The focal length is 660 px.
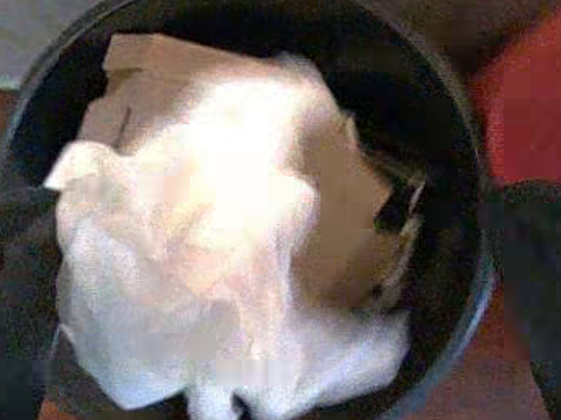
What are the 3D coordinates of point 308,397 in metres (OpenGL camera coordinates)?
(0.013, -0.092, -0.332)

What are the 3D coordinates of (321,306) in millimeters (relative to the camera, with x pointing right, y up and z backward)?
(21, -50, -354)

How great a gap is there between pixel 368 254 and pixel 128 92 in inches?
6.15

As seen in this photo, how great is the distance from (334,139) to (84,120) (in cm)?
14.1

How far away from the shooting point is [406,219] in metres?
0.371

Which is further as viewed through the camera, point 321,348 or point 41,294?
point 321,348

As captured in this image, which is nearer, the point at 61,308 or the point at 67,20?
the point at 61,308

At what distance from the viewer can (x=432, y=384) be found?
0.329 meters

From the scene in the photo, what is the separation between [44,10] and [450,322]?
27.9 cm

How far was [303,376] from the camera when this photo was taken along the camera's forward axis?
329 mm

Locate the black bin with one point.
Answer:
(448,193)

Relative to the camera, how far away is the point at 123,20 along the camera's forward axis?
1.100 feet

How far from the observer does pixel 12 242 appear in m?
0.076

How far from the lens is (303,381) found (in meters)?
0.329

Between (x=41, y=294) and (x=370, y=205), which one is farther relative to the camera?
(x=370, y=205)

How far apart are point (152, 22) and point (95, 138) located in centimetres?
7.0

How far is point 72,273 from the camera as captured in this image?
99 mm

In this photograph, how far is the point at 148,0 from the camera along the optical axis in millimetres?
326
